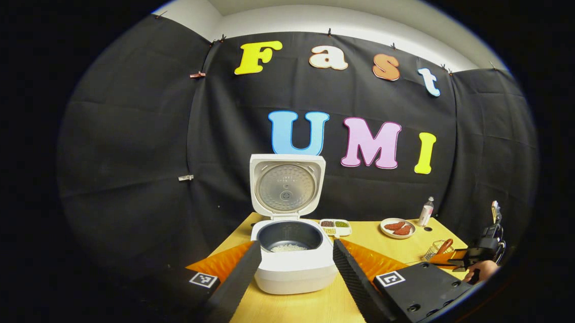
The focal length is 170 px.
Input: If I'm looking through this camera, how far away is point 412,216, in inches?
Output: About 31.4 inches.
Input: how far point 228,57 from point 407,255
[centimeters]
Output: About 156.2 centimeters.
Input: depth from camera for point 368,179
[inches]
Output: About 32.8 inches.
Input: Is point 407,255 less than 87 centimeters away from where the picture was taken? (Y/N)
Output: Y.
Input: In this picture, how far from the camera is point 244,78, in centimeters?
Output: About 84.6 centimeters.
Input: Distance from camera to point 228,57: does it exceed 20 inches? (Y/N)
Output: Y.
